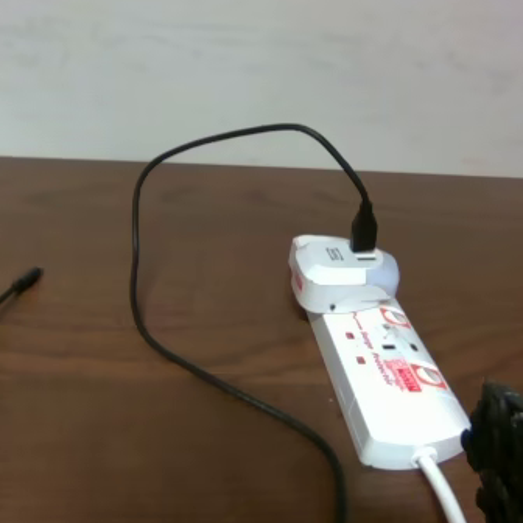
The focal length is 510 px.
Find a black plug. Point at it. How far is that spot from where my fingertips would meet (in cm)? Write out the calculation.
Where the fingertips would meet: at (205, 440), depth ≈ 9.5 cm
Black plug: at (365, 224), depth ≈ 34.0 cm
Ahead = object depth - fingertip depth = 34.0 - 9.5 = 24.5 cm
Right of the fingertips ≈ 10.7 cm
Down from the fingertips ≈ -5.5 cm
Total distance = √(ahead² + right² + down²) = √(24.5² + 10.7² + (-5.5)²) = 27.3 cm
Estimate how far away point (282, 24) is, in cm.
53.1
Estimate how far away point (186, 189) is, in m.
0.551
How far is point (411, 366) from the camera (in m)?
0.304
